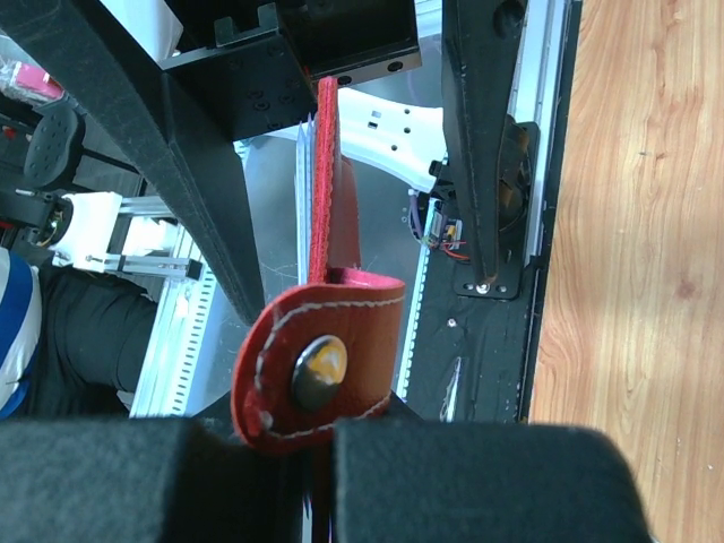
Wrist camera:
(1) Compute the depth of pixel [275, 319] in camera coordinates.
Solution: About 0.064 meters from the camera.
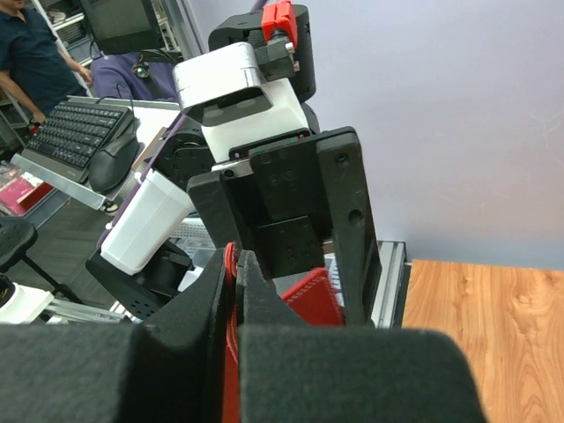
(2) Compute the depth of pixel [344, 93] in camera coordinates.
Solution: About 0.606 meters from the camera.
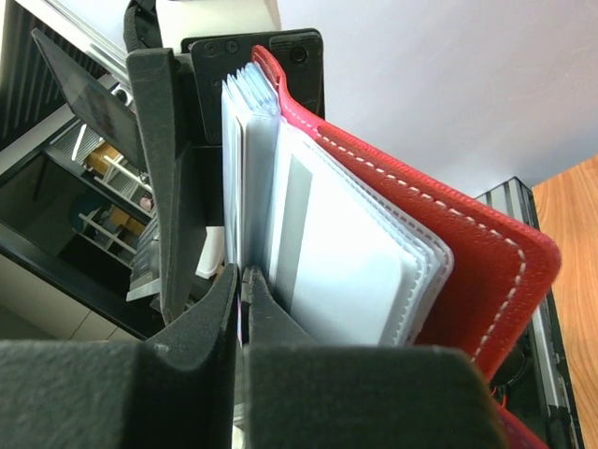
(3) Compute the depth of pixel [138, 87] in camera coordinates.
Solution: About 0.171 meters from the camera.
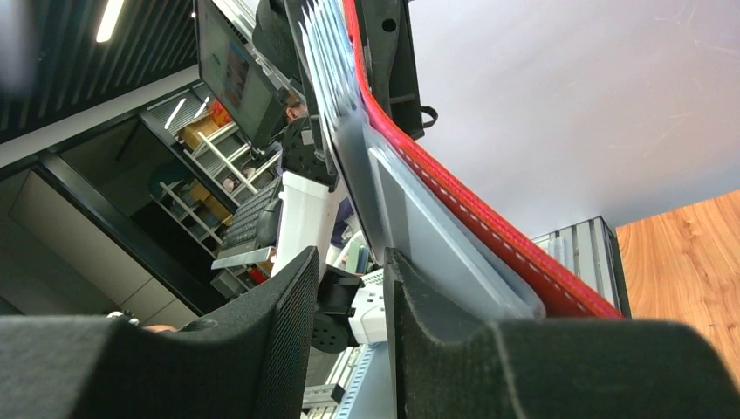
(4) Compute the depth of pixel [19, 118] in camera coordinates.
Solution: About 3.065 meters from the camera.
